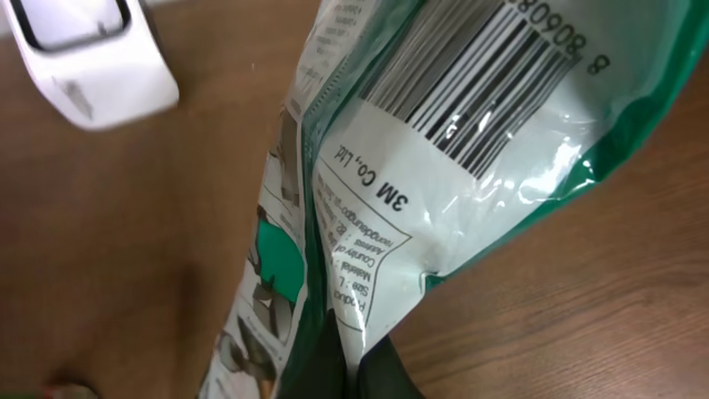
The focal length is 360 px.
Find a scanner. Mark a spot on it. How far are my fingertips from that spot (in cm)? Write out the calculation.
Where the fingertips would meet: pixel (352, 327), depth ≈ 9.5 cm
Scanner: pixel (90, 55), depth ≈ 26.2 cm
Ahead = object depth - fingertip depth = 26.2 - 9.5 = 16.7 cm
Right of the fingertips ≈ -19.5 cm
Down from the fingertips ≈ -14.0 cm
Straight-line distance = √(ahead² + right² + down²) = √(16.7² + (-19.5)² + (-14.0)²) = 29.2 cm
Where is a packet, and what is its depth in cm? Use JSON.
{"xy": [366, 211], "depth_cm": 7.8}
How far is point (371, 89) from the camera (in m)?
0.084
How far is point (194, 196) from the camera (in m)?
0.290
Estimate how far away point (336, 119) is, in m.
0.088
